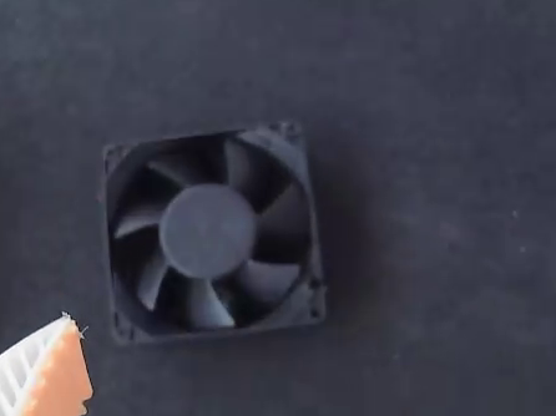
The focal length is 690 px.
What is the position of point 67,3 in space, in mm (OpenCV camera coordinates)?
(-123, -119, 362)

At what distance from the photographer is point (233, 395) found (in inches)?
12.21

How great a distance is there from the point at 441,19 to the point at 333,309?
0.545 feet

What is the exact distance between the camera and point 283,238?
0.298m

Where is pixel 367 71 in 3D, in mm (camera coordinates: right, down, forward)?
(45, -70, 345)

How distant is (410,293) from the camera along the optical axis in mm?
317

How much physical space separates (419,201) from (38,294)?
0.195m

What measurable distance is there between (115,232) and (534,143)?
0.693 feet

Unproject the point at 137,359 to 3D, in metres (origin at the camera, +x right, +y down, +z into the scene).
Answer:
(-0.068, 0.072, 0.315)

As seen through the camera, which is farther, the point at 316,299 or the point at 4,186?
the point at 4,186

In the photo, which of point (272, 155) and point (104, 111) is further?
point (104, 111)

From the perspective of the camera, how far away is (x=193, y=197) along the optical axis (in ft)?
0.983

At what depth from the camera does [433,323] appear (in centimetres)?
31.4

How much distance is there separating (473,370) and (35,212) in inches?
9.11

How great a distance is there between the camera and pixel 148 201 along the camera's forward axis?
302mm

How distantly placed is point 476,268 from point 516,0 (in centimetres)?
15.7

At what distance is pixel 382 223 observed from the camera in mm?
326

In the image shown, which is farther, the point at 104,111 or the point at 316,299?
the point at 104,111

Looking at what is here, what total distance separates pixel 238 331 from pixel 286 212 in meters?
0.056

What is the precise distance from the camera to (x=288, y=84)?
34.4 cm

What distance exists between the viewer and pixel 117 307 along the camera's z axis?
28.7cm
